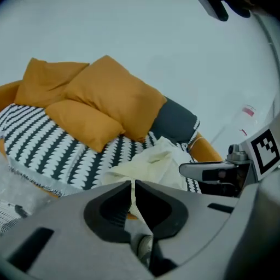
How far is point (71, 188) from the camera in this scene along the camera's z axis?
0.532 ft

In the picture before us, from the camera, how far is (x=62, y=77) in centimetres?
29.6

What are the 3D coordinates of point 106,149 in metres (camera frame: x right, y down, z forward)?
(-0.129, 0.038, 0.305)

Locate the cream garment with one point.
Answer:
(155, 161)

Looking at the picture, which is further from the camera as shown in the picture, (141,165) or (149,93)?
(149,93)

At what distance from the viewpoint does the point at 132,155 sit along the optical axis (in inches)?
13.35

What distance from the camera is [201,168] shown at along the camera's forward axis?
12.6 cm

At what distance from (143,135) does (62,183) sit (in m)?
0.385

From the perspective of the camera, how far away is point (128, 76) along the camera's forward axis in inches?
15.55

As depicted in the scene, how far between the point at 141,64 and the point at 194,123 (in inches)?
26.85

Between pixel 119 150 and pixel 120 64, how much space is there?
20.79 inches

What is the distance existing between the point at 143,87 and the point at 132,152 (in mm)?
368

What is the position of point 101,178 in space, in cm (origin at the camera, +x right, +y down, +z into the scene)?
(-11.7, 11.7, 22.1)

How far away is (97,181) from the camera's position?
0.209m

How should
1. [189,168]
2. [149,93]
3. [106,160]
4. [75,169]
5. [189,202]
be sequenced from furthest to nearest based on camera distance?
[149,93]
[106,160]
[75,169]
[189,168]
[189,202]

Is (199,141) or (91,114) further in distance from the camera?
(199,141)

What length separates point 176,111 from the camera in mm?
649

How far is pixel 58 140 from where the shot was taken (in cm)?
23.0
